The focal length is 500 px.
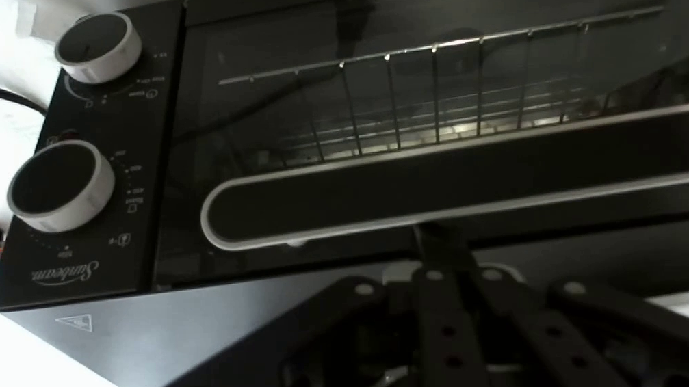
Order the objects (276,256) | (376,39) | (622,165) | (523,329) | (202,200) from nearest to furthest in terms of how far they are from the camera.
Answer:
(523,329) < (622,165) < (276,256) < (202,200) < (376,39)

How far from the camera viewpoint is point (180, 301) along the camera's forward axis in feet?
0.682

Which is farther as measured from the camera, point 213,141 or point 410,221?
point 213,141

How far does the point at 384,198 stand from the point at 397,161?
15 millimetres

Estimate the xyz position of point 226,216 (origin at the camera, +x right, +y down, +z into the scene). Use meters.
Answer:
(-0.041, 0.008, 0.173)

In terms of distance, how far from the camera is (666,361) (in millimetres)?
102

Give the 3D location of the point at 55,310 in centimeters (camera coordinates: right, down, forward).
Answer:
(-12.0, 4.9, 20.9)

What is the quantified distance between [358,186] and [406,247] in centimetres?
3.6

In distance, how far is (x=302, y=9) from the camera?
295mm

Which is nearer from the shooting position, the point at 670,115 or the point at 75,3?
the point at 670,115

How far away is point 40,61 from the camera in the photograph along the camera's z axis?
14.21 inches

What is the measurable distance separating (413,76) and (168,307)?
6.42 inches

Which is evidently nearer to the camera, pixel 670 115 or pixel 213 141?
pixel 670 115

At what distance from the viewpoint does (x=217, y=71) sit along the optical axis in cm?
27.4

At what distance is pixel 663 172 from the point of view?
0.154 meters

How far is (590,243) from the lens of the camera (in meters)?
0.187

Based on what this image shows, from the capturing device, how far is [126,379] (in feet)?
0.895

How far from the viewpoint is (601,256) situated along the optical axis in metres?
0.195

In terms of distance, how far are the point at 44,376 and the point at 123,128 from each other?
45.2 centimetres

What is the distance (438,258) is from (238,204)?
0.245 ft

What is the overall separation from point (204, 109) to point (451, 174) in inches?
5.77

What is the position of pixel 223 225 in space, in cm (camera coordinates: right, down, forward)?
(-4.1, 1.1, 17.1)

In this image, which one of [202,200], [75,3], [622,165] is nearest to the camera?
[622,165]
